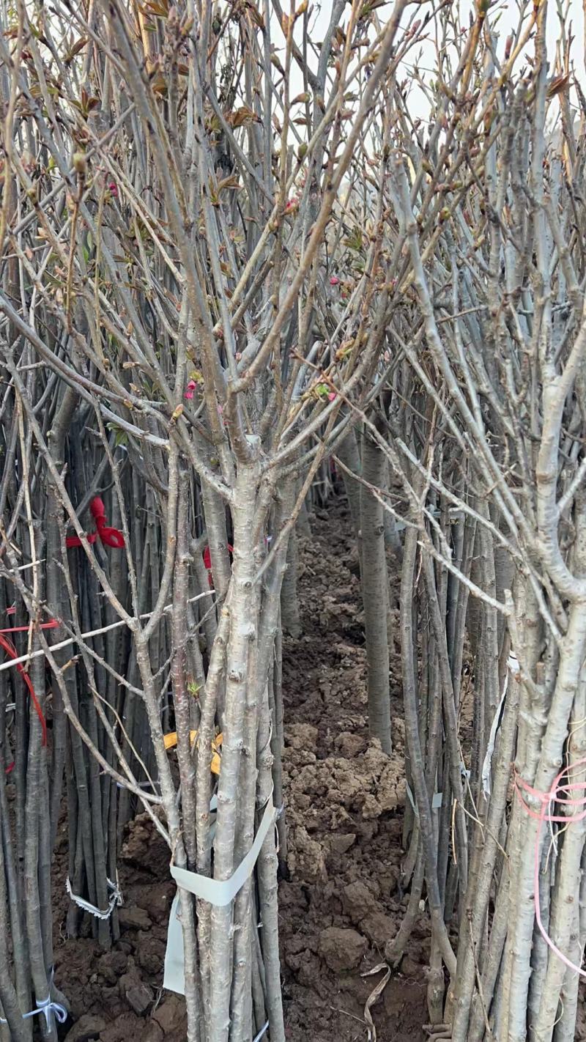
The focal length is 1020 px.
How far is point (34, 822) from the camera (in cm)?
172.2
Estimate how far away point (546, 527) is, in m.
1.230
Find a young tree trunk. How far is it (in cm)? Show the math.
Pixel: (376, 592)
Opposite edges: (366, 436), (385, 751)
Size in pixels = √((385 − 366)² + (751 − 436)²) = 316 px
True size ≈ 75.0 cm
Distance from the camera = focal length × true size / size in pixels = 1020 × 75.0 / 316 = 242.1 cm
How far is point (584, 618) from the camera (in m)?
1.266
